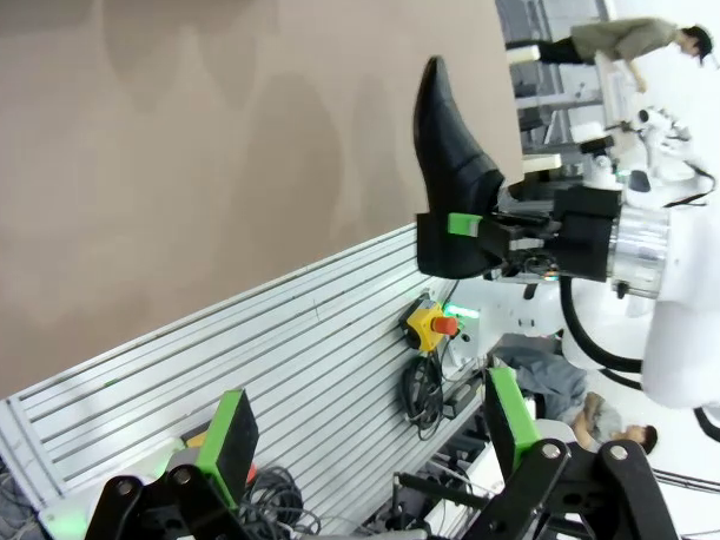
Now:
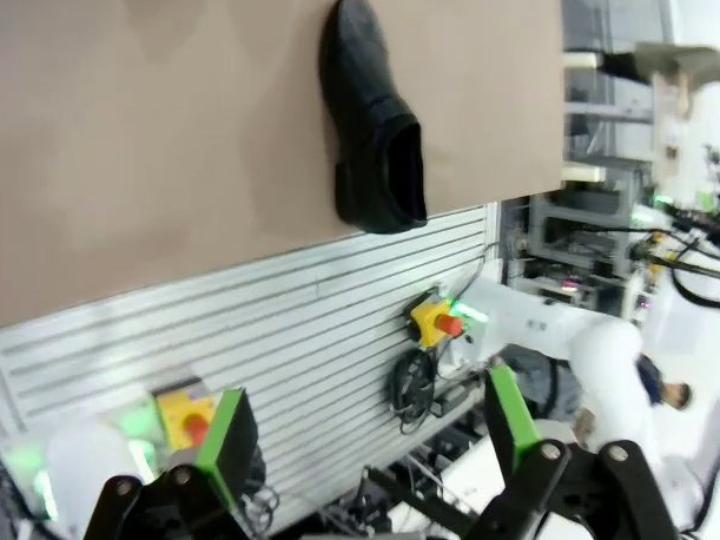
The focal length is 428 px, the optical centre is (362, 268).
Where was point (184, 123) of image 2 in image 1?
[178, 174]
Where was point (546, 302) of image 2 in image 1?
[530, 289]
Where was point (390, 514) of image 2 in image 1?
[427, 519]
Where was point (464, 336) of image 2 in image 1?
[461, 335]
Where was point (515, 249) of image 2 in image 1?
hidden
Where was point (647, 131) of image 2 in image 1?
[599, 111]
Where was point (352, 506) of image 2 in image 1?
[389, 517]
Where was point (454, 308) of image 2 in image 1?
[446, 310]
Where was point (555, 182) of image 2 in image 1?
[519, 176]
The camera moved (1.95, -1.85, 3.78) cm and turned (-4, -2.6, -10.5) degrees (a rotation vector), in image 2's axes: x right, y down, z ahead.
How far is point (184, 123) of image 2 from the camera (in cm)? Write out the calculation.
In image 1: (178, 174)
Lens distortion: too large to triangulate
Depth by eye: about 34.7 cm
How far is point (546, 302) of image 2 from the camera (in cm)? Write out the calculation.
In image 1: (530, 289)
Lens distortion: too large to triangulate
Depth by eye: about 82.4 cm
